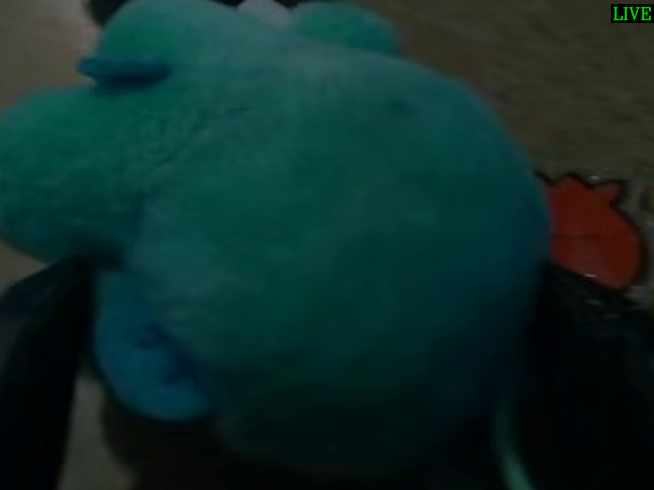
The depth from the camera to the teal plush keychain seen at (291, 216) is 9.0 centimetres.
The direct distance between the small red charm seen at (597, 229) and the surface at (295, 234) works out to 7.5 centimetres.
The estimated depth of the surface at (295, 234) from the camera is 8.9 centimetres.
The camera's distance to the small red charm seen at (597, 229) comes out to 14.2 centimetres.
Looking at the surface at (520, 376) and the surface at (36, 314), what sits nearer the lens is the surface at (36, 314).
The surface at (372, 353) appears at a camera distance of 8.9 centimetres.
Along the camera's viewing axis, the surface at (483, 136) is 10.3 centimetres out.
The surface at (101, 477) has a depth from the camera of 11.9 centimetres.
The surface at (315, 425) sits 9.4 centimetres from the camera.
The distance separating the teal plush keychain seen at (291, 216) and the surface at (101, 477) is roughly 5.9 centimetres.
